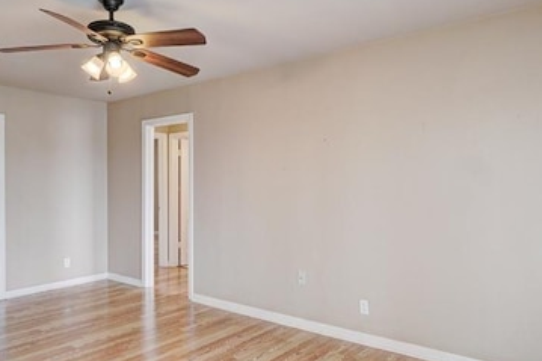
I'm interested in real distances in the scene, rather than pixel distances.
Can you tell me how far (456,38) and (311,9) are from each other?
45.0 inches

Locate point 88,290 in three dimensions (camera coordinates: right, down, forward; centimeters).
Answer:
(-233, 140, 523)

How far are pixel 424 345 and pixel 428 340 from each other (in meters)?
0.05

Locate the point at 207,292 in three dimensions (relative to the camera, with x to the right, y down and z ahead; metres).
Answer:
(-0.74, 1.28, 4.82)

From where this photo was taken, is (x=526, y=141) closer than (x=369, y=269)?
Yes

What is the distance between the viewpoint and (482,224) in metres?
3.17

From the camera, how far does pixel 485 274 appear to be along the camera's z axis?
10.4ft

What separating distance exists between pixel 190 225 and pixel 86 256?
1816 millimetres

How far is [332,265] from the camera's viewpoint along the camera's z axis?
12.7 ft

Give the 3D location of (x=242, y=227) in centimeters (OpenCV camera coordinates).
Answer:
(-32, 50, 454)

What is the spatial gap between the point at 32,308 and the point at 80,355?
160cm

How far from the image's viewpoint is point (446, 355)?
3.30m

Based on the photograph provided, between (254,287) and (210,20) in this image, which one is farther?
(254,287)

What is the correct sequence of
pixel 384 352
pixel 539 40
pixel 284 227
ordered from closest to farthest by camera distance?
pixel 539 40 → pixel 384 352 → pixel 284 227

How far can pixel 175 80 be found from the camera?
15.7ft

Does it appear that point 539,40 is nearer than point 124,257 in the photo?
Yes

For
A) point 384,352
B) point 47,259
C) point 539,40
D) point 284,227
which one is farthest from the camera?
point 47,259

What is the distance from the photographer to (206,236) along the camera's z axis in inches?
191

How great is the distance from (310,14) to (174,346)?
2.79 m

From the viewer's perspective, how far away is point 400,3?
289cm

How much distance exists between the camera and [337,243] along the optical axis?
385 centimetres

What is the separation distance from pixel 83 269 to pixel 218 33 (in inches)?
156

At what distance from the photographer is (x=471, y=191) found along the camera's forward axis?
3212mm
